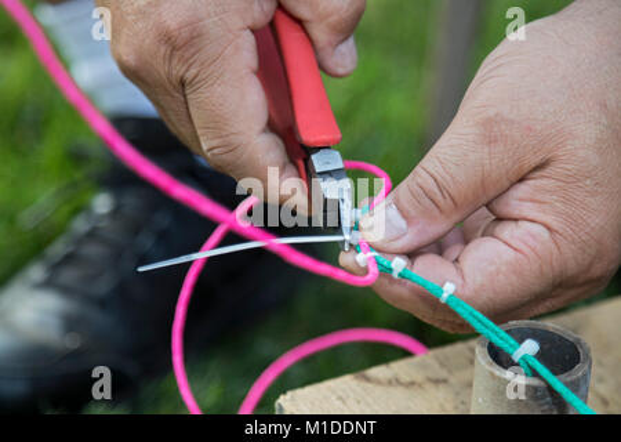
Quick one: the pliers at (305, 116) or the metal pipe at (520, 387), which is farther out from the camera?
Probably the pliers.
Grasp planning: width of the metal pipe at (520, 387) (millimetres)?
Close to 51 mm.
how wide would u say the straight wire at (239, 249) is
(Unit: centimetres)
Best guess: 0.3 cm.
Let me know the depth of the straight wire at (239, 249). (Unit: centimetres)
Roughly 45.8 cm from the viewpoint.
